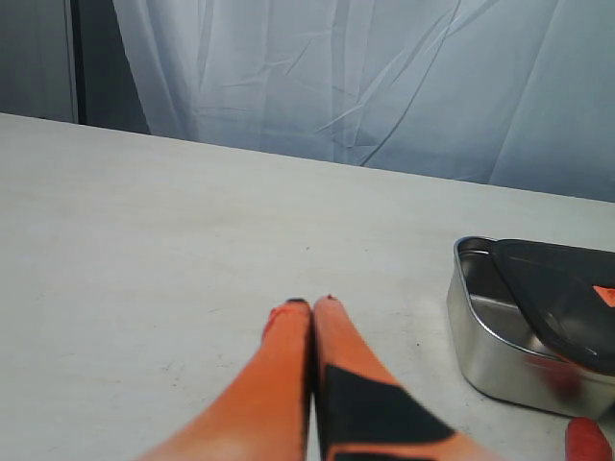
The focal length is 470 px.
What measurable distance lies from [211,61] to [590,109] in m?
0.597

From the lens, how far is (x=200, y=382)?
1.089 ft

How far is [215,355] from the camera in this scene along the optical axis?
0.354 metres

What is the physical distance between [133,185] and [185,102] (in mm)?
251

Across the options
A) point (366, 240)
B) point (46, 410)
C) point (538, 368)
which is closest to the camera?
point (46, 410)

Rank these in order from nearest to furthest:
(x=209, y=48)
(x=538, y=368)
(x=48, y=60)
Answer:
(x=538, y=368) → (x=209, y=48) → (x=48, y=60)

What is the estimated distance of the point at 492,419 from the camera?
0.349 metres

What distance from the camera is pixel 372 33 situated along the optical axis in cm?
70.1

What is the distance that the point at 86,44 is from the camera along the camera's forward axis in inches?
37.96

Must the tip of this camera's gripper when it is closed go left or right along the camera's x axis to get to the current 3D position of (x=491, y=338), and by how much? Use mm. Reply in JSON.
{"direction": "right", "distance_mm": 132}

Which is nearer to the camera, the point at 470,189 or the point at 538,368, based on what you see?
the point at 538,368

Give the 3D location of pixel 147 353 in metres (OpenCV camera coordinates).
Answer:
(-0.116, 0.106, 0.347)

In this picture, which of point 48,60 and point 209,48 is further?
point 48,60

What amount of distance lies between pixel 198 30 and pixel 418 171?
420 millimetres

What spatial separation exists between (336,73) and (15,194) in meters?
0.461

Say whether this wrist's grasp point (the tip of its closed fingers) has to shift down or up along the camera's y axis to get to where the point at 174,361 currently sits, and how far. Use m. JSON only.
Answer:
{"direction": "down", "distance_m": 0.078}

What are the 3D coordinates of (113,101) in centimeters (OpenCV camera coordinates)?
(-40.4, -22.6, 100.1)

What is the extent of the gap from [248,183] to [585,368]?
1.358 feet

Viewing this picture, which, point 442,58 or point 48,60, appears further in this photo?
point 48,60

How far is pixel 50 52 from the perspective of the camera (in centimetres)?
95.8

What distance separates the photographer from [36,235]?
446mm

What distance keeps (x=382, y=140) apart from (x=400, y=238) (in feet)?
0.928

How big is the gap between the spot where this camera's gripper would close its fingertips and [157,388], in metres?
0.245

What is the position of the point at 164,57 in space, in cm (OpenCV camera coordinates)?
(-21.7, -23.3, 73.2)

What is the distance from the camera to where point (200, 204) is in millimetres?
541

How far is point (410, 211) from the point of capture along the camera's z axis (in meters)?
0.615

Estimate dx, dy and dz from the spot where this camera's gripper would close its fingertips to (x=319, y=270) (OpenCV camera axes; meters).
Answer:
(0.011, 0.029, 0.348)
